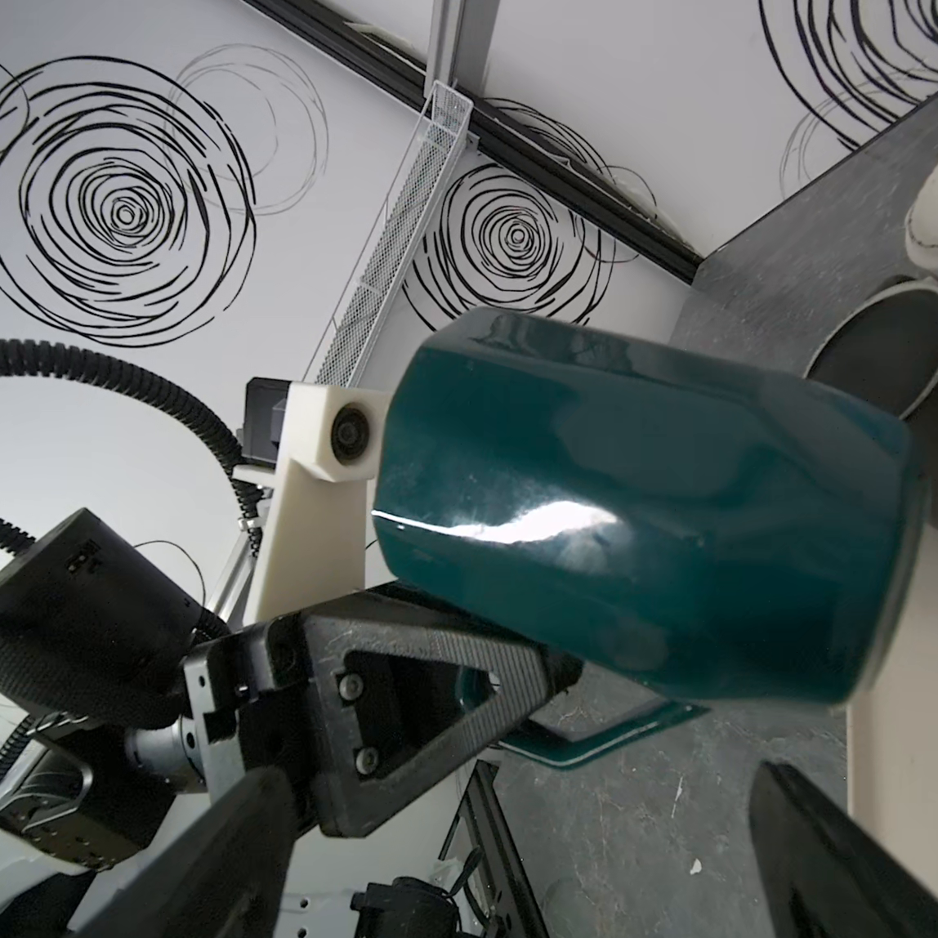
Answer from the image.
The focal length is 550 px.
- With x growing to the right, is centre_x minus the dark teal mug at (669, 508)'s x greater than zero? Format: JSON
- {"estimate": "no"}
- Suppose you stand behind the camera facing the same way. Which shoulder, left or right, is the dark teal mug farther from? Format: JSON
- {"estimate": "left"}
